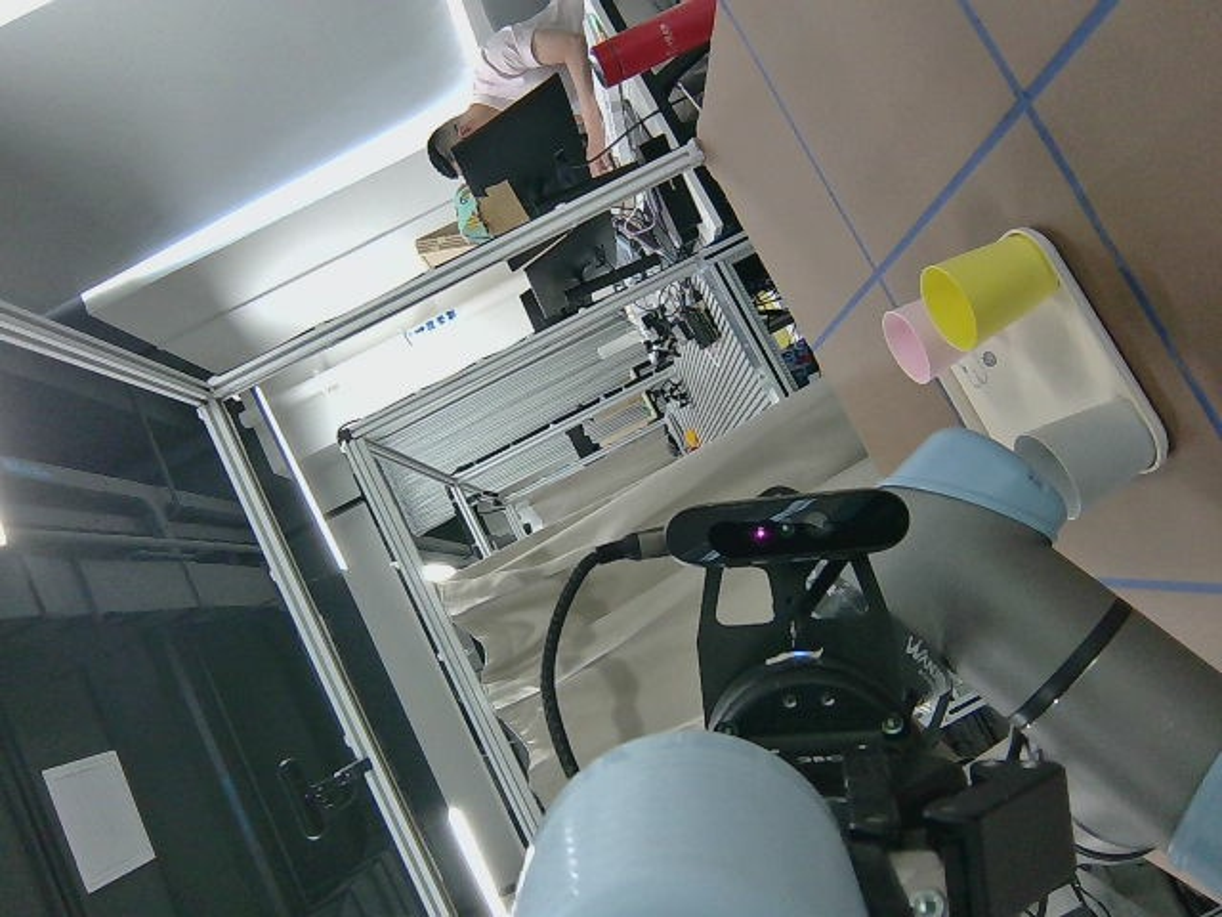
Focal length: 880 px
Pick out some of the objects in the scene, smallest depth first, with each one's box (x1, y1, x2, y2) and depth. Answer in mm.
1. white cup: [1014, 397, 1157, 520], 664 mm
2. yellow cup: [920, 233, 1060, 352], 679 mm
3. white tray: [939, 227, 1169, 474], 759 mm
4. pink cup: [882, 300, 964, 384], 812 mm
5. red cylinder: [592, 0, 716, 86], 1329 mm
6. black computer monitor: [453, 75, 590, 218], 2227 mm

